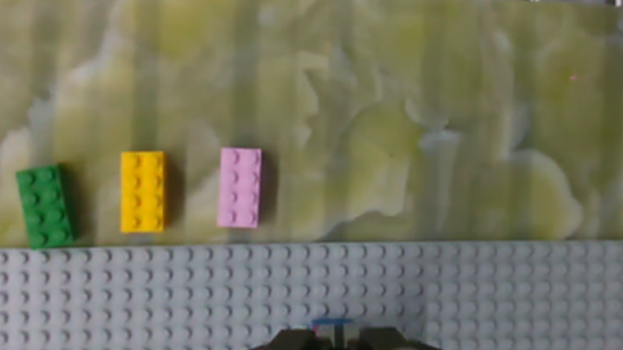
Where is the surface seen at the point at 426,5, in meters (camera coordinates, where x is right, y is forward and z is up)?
(0.048, 0.299, 0.072)

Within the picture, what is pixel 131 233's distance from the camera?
0.298m

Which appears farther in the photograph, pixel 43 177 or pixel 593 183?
pixel 593 183

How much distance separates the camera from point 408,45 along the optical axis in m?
0.300

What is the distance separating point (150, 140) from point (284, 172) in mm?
56

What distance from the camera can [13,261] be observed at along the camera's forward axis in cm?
29.4

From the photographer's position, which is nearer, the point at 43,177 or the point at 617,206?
the point at 43,177

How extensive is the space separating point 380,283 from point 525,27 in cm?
12.5

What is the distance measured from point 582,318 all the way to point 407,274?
7.8 cm

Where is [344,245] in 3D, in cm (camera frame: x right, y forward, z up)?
(1.4, 30.1, -2.9)

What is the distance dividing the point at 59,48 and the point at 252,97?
0.079 metres

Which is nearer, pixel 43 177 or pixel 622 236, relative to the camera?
pixel 43 177

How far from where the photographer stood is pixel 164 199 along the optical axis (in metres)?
0.292

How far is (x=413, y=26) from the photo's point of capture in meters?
0.299

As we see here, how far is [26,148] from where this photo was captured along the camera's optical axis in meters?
0.295

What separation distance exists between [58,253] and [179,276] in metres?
0.048

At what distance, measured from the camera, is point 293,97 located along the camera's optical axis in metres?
0.299

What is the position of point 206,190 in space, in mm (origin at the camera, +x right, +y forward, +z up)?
(-43, 299, -6)

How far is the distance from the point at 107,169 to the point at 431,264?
0.138 m

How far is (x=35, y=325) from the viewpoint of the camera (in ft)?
0.973

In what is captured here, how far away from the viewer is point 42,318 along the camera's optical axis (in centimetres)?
29.5
